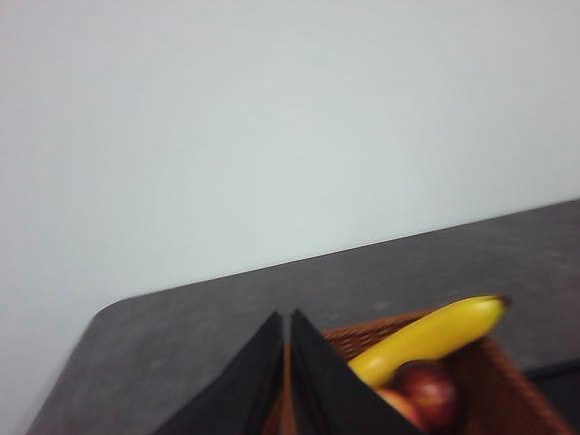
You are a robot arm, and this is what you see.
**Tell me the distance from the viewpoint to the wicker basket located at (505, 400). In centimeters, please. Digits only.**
37.0

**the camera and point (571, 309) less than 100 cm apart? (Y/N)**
Y.

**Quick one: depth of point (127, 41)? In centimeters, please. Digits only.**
65.6

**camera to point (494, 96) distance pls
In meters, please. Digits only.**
0.748

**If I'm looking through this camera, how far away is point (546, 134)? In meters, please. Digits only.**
0.782

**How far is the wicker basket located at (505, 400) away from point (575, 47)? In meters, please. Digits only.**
0.642

